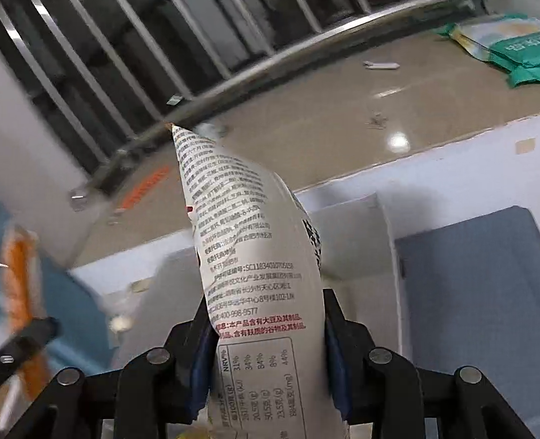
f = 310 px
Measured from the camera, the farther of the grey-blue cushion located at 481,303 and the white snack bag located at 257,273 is the grey-blue cushion.
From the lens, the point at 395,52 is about 0.548 m away.
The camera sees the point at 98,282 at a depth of 0.596 m.
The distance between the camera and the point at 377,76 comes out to 0.490 m.
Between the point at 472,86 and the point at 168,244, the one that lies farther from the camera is the point at 168,244.
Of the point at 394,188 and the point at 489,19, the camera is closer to the point at 394,188.
